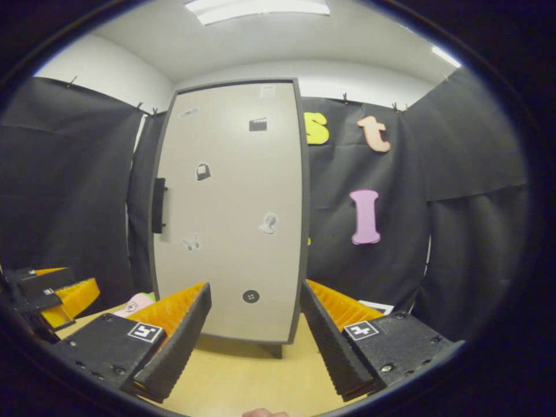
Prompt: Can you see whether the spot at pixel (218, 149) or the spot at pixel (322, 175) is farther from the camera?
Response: The spot at pixel (322, 175) is further.

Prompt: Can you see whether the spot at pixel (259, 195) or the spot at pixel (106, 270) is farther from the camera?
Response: The spot at pixel (106, 270) is further.

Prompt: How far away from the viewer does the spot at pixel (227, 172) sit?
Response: It's about 0.394 m away.

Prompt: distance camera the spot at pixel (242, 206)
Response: 0.387 m from the camera.

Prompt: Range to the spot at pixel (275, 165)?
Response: 0.390 m or so.

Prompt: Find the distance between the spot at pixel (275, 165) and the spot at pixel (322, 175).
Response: It comes to 0.531 m.

